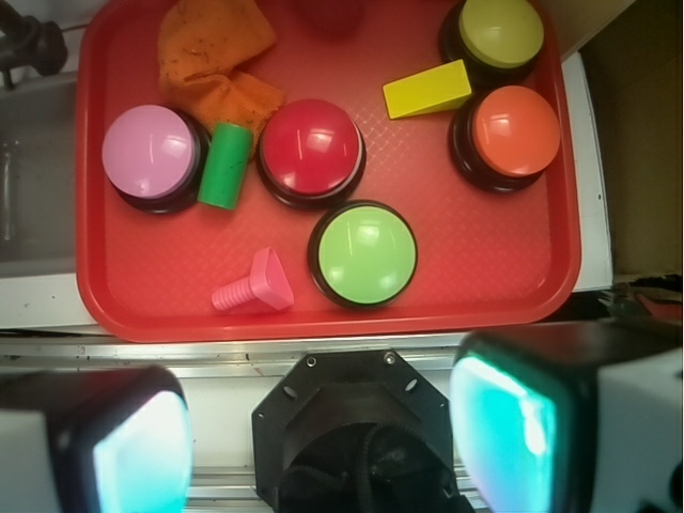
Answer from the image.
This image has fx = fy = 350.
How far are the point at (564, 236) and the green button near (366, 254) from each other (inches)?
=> Approximately 7.0 in
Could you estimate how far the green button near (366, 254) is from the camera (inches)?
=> Approximately 10.2 in
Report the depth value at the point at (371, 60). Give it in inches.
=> Approximately 11.8 in
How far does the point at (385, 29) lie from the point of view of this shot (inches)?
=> Approximately 11.8 in
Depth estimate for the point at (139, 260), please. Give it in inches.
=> Approximately 11.2 in
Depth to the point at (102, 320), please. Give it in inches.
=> Approximately 10.4 in
